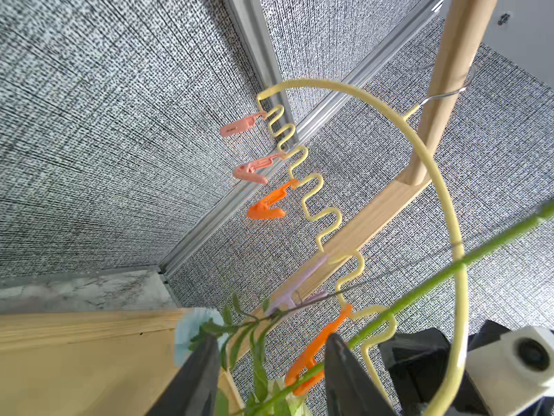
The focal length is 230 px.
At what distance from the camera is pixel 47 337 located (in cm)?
26.9

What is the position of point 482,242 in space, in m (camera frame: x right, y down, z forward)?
(0.429, 0.069, 0.503)

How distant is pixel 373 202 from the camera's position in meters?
0.424

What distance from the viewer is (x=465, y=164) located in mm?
536

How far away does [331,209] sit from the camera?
0.567 meters

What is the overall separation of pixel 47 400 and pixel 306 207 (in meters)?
0.522

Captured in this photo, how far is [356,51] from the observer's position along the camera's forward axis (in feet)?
1.818

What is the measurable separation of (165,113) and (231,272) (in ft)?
1.290

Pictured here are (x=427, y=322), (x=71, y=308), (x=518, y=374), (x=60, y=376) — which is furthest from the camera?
(x=427, y=322)

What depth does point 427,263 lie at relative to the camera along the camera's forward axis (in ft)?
1.691

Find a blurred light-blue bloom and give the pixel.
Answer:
(187,331)

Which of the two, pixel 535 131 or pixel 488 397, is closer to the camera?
pixel 488 397

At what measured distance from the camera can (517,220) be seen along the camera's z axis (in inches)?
19.59

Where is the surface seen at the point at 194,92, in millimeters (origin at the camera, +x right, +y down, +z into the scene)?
(-119, -155, 331)

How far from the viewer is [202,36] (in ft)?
0.939

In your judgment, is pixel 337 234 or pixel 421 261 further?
pixel 421 261

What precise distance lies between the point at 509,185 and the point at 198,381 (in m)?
0.687

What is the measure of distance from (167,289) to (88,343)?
0.244 meters
